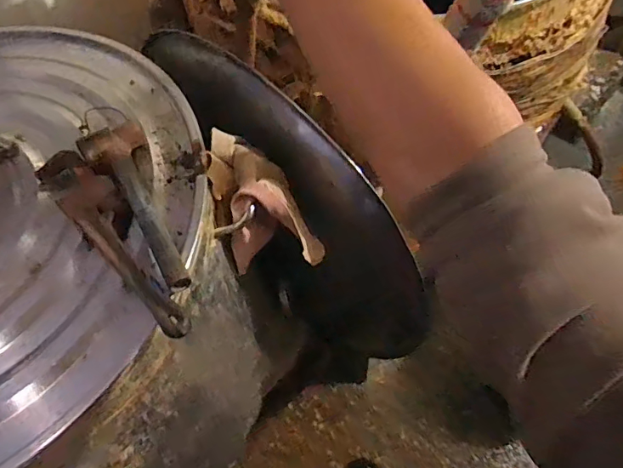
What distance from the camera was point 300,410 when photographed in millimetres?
1619

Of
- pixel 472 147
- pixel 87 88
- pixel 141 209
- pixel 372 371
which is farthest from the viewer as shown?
pixel 372 371

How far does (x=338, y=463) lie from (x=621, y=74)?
6.413 feet

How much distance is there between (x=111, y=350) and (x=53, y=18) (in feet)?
2.471

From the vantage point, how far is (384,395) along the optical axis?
5.424 ft

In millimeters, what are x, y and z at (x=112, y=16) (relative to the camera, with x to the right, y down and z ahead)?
(-408, -446, 983)

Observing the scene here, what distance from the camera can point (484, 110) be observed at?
0.262 meters

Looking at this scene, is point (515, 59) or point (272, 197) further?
point (515, 59)

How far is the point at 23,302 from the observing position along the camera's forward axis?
0.537m

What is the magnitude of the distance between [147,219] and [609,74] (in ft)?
7.145

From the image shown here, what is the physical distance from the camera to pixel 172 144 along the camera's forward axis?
2.092ft

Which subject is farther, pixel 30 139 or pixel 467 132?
pixel 30 139

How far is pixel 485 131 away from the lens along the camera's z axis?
261 mm

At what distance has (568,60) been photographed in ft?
2.510

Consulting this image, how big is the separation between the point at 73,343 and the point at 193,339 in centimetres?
14.8

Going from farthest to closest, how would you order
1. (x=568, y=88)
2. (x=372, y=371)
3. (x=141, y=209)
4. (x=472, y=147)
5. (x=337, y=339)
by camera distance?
1. (x=372, y=371)
2. (x=337, y=339)
3. (x=568, y=88)
4. (x=141, y=209)
5. (x=472, y=147)

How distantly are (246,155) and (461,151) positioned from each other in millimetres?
430

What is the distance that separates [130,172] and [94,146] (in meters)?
0.058

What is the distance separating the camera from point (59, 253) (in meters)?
0.567

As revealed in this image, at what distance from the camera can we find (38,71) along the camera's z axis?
28.36 inches

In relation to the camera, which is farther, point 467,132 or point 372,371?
point 372,371

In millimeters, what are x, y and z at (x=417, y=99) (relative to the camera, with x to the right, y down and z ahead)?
(59, -74, 266)

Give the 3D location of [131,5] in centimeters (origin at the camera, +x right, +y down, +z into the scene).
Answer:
(-37.1, -47.0, 98.8)
